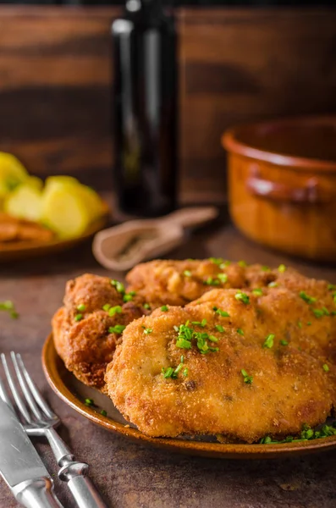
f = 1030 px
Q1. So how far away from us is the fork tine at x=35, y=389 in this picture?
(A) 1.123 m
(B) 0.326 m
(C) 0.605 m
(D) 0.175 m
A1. C

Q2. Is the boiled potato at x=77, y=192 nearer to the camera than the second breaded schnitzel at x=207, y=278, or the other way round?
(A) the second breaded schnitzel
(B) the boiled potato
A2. A

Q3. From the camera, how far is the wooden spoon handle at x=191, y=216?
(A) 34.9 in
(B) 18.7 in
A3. A

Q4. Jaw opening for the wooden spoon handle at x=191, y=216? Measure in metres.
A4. 0.017 m.

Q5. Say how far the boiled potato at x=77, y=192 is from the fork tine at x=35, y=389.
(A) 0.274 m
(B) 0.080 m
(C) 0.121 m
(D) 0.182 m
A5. A

